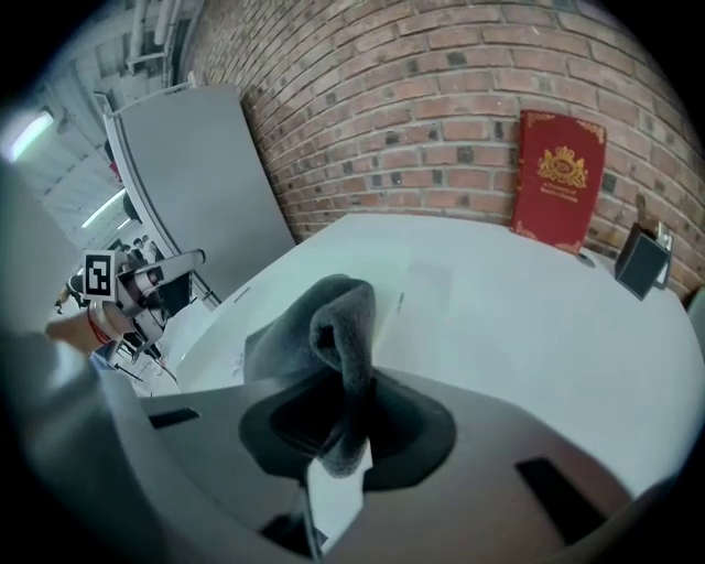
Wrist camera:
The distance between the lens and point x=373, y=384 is 3 inches.
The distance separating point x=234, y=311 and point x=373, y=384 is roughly 15 inches.
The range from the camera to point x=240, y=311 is 13 inches.
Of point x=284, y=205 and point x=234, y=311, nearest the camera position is point x=234, y=311.
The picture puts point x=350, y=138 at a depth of 17 inches.
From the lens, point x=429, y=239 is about 14 inches away.
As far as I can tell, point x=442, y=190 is 15 inches from the camera.
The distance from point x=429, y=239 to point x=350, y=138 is 16 inches.
